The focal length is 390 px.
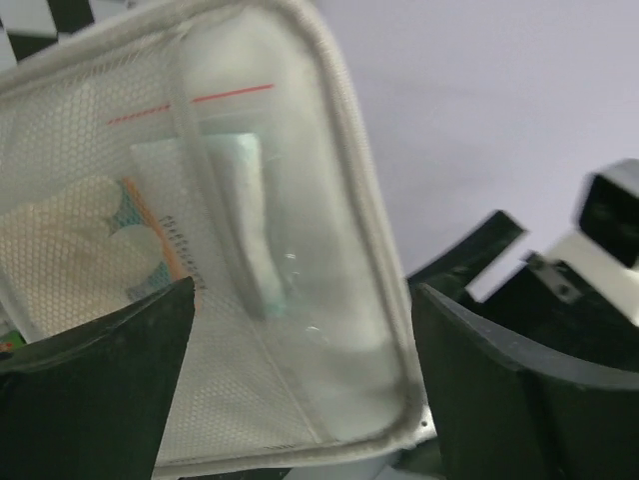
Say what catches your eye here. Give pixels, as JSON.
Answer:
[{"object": "mesh pocket", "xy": [91, 180]}]

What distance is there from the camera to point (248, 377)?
22.4cm

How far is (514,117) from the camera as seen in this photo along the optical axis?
565 mm

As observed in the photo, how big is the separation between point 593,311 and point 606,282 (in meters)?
0.031

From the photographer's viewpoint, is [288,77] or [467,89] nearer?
[288,77]

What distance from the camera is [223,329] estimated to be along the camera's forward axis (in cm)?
21.2

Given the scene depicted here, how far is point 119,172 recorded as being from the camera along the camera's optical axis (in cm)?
18.9

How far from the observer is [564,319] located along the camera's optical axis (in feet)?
0.662

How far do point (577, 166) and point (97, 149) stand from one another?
0.594m

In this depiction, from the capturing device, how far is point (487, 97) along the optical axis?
0.575 m

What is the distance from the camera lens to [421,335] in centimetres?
13.3

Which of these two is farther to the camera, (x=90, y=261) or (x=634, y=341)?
(x=90, y=261)

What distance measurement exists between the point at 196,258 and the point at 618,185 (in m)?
0.211

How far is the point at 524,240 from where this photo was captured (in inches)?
24.43

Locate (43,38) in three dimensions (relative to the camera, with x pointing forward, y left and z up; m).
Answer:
(0.305, 0.217, 0.161)

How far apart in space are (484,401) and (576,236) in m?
0.184

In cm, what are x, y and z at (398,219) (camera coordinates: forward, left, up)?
(73.2, -15.1, 4.3)

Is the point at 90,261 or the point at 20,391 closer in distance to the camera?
the point at 20,391
